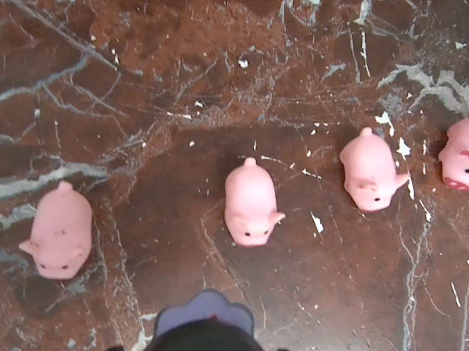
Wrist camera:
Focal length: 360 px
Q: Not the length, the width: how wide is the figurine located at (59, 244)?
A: 1.3 in
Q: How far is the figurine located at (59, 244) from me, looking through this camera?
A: 7.6 in
